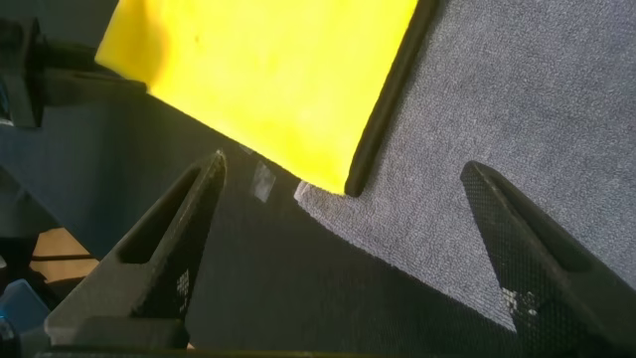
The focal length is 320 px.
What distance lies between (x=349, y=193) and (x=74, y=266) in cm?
181.8

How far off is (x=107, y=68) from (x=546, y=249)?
0.385 m

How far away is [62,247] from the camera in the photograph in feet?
5.170

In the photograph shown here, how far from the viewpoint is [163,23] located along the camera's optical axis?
0.962ft

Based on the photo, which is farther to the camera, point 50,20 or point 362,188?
point 50,20

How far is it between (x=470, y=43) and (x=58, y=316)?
20.2 centimetres

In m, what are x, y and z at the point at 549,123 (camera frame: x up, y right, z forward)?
(0.029, 0.115, 0.157)

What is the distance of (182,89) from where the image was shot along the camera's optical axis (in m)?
0.285

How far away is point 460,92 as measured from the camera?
0.177 meters

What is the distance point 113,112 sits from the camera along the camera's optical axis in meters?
0.345

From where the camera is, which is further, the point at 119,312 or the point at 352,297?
the point at 352,297

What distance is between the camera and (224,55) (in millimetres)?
259

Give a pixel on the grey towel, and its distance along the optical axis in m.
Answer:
[477,89], 0.173 m

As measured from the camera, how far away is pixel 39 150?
0.433 m

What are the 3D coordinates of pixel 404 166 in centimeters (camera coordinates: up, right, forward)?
(1.0, 5.3, 19.4)

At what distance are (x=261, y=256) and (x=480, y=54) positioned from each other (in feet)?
0.660

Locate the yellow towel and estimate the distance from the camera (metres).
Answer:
[268,69], 0.237 metres

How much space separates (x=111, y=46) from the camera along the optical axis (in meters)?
0.302

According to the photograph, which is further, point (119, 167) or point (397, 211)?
point (119, 167)
